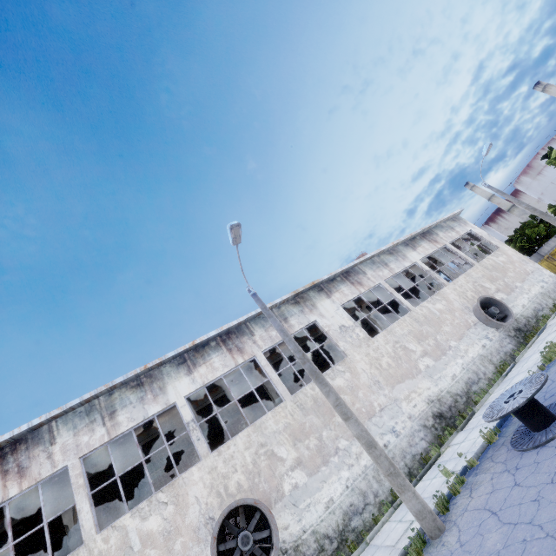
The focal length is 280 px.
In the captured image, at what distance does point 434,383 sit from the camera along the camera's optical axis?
14211 millimetres

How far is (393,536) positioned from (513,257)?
2269 cm

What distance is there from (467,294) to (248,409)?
21098mm

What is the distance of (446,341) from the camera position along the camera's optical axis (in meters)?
16.0

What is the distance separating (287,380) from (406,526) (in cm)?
2254

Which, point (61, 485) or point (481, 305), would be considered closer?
point (61, 485)

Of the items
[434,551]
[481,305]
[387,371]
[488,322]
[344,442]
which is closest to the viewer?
[434,551]

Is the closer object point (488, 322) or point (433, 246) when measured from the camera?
point (488, 322)

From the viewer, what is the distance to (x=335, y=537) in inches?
388

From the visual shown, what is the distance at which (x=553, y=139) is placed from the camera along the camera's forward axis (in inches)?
2189

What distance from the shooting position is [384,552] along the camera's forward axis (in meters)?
8.06

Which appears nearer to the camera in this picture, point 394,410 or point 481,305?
point 394,410

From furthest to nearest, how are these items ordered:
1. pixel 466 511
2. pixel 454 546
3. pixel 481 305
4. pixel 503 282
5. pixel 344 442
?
pixel 503 282, pixel 481 305, pixel 344 442, pixel 466 511, pixel 454 546

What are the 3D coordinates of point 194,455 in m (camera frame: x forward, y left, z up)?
(26.20, 7.90, -16.75)

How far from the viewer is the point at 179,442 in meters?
23.0

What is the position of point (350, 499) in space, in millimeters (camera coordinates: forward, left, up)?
(10625, -2772, -8483)

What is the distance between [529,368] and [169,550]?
15985 mm

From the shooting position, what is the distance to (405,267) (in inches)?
781

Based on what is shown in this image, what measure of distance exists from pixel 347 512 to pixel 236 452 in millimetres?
4646

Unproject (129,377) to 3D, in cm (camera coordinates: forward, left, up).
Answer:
(1219, 653, -436)

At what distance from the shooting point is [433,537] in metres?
6.72

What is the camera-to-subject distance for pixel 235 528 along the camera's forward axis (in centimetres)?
988

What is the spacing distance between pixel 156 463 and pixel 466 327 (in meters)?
25.6
